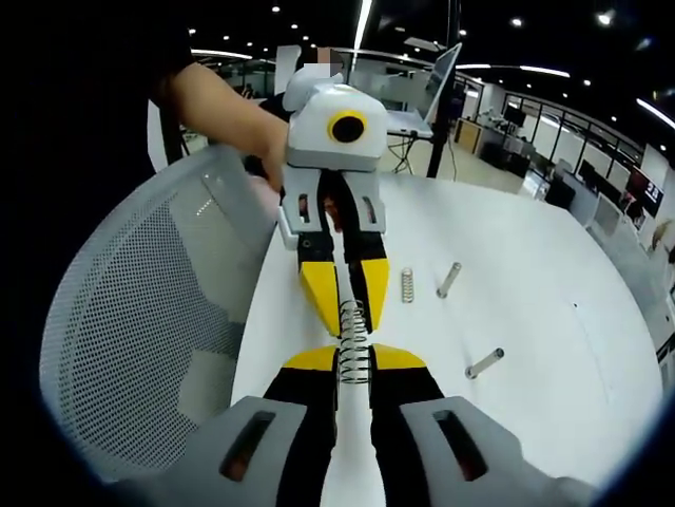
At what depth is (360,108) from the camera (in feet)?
0.41

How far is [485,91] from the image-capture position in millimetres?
4069

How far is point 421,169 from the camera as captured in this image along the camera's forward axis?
2.89m

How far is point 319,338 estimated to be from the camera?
229 millimetres

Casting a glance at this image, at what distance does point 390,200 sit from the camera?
48.1cm

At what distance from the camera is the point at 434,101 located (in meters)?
0.38

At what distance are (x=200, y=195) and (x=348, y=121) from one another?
8.35 inches

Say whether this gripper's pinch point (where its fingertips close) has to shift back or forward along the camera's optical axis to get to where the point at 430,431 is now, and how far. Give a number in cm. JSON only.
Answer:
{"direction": "back", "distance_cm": 8.4}

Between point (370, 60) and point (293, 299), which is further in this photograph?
point (370, 60)

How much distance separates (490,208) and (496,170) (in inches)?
184.96

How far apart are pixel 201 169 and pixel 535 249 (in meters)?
0.67

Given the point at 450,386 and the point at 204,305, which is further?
the point at 204,305

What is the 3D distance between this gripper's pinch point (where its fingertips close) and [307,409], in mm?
72

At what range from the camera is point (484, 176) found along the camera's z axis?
130.11 inches

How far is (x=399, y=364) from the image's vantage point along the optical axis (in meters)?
0.09

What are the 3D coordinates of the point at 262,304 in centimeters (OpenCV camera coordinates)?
(-10.2, 6.6, 25.4)

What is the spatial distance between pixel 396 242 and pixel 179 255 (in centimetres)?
31.5

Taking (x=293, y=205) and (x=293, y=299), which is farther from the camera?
(x=293, y=299)

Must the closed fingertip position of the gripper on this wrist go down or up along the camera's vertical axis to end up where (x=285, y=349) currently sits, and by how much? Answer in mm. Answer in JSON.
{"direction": "down", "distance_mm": 43}

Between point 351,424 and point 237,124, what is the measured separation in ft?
1.12

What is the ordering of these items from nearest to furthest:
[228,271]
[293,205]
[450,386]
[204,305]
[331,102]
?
[331,102]
[293,205]
[450,386]
[204,305]
[228,271]

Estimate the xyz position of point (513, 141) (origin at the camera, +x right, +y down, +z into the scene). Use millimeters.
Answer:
(3910, -2556, 3693)

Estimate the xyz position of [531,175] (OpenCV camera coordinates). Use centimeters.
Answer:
(461.2, -185.3, 393.7)

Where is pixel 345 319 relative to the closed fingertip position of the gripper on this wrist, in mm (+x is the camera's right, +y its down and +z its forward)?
(-4, -20, 6)

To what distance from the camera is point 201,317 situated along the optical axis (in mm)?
202

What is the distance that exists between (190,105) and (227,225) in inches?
7.16

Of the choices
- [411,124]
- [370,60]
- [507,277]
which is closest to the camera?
[507,277]
